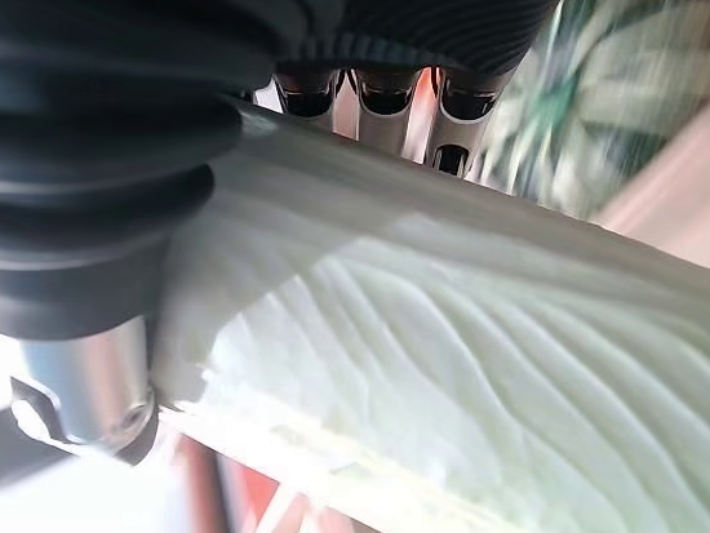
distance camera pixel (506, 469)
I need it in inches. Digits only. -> 3.3
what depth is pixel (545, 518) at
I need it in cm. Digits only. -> 8.2
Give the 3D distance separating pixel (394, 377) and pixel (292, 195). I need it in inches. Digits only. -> 1.9
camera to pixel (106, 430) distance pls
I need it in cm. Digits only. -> 8.6
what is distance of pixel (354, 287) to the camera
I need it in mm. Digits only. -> 93
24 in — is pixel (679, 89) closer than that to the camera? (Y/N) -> Y.
